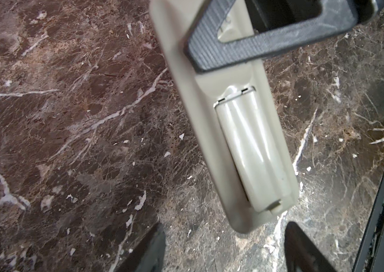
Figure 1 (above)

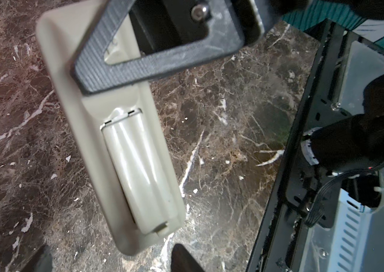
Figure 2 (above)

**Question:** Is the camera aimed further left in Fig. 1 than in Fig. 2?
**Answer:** yes

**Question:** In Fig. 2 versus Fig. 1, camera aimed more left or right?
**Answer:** right

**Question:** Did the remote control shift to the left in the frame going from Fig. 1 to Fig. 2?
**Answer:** yes

